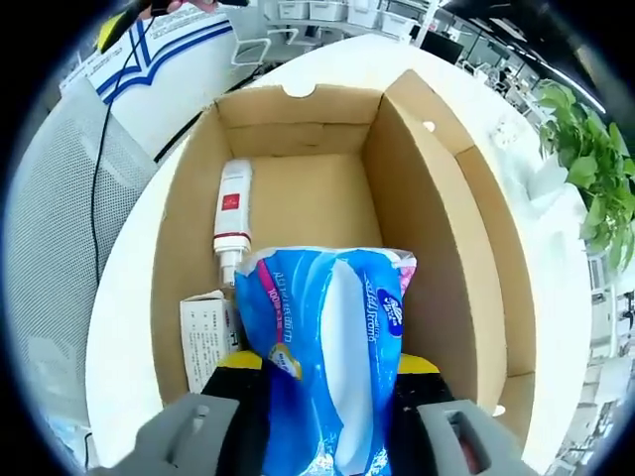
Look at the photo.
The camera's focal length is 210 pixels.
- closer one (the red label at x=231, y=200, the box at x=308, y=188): The red label
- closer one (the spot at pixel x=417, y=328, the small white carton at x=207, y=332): The small white carton at x=207, y=332
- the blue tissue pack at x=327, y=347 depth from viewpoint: 6.8 cm
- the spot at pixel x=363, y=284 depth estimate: 7.9 cm
